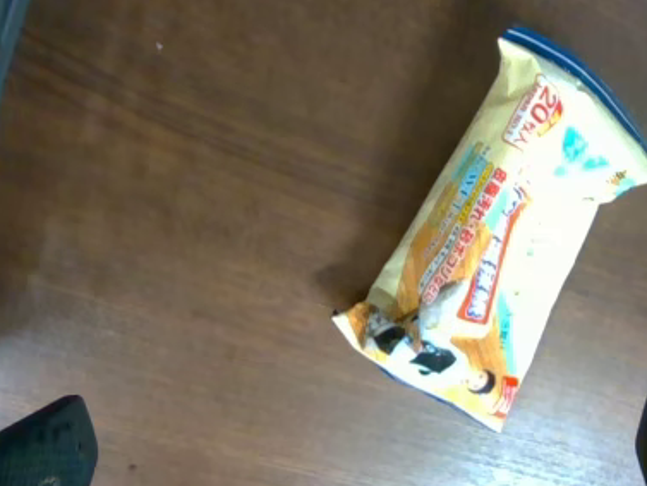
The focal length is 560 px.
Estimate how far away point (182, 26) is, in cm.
30.4
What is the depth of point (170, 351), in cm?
33.1
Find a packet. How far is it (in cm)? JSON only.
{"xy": [447, 321], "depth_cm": 29.5}
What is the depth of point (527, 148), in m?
0.297
